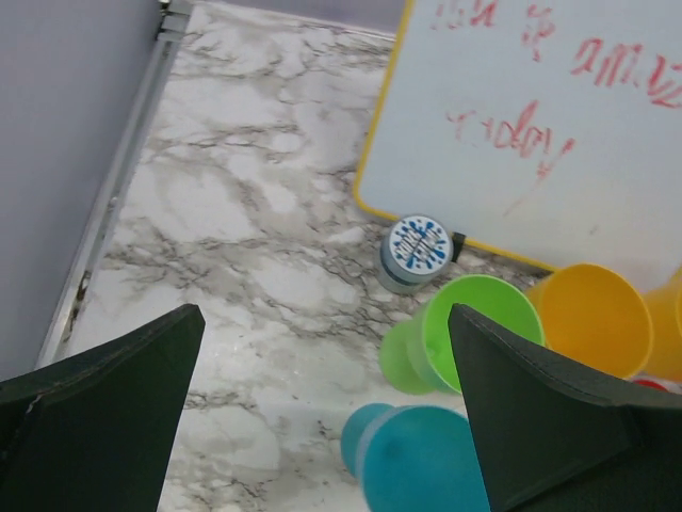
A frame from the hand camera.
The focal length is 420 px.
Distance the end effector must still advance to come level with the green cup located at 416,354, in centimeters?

About 5.5 centimeters

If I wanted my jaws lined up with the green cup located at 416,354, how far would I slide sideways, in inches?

Right: 2.2 inches

